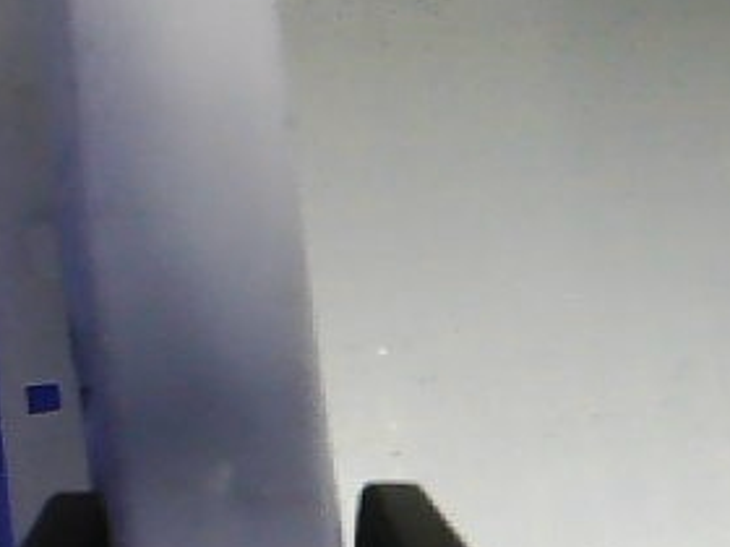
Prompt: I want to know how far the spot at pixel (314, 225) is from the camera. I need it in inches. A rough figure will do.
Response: 12

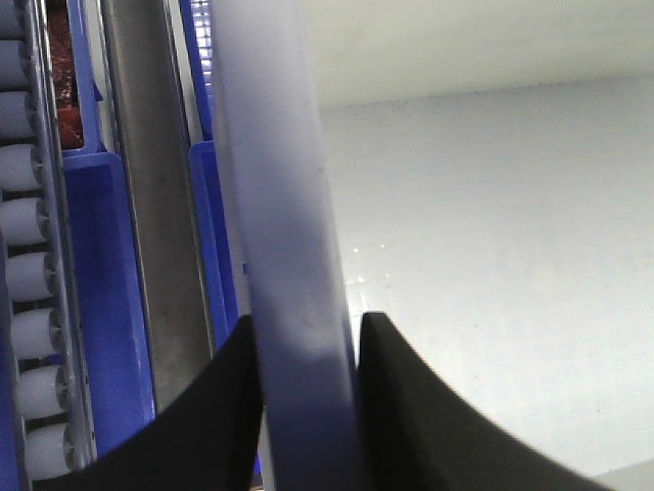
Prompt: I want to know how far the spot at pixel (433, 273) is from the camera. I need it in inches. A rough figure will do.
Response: 12

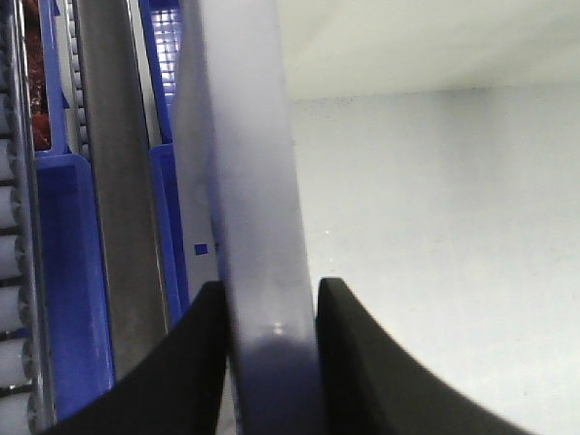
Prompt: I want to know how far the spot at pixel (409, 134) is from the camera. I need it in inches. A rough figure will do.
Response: 13

